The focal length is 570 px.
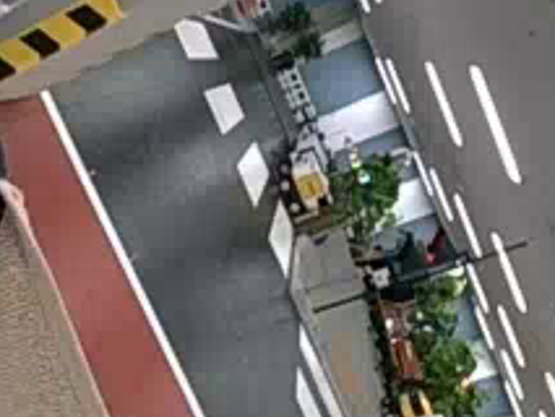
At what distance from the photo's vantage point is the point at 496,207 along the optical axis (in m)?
7.726

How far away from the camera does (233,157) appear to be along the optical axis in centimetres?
652.1

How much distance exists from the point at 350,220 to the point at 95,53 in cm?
678.6

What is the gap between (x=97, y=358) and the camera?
2360 mm

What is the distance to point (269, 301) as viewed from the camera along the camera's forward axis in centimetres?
569.3

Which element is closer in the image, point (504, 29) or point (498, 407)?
point (504, 29)

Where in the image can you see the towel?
[48,394]

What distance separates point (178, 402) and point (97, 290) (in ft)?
2.679

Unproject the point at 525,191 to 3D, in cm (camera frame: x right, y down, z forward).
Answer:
(246.9, -18.3, 611.3)

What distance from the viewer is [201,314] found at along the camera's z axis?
3774mm

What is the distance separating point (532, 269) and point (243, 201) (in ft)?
11.888

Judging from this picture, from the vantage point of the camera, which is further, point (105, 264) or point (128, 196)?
point (128, 196)

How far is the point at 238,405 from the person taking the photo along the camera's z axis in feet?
12.443

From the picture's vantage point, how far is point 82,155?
2888mm

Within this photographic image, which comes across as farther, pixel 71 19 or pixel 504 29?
pixel 504 29

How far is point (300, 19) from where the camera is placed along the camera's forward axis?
13.031m

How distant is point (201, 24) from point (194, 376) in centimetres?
594.3

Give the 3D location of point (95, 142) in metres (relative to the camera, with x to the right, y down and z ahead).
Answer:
(-1.047, -0.381, 3.117)
